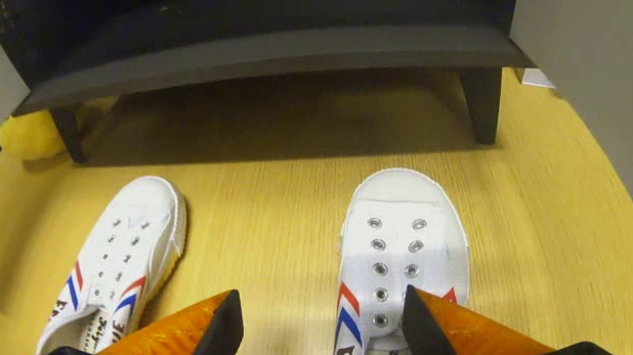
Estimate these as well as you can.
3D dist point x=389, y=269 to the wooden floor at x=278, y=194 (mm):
122
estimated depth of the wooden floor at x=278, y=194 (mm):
265
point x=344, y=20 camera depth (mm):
226
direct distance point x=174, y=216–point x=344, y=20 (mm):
214
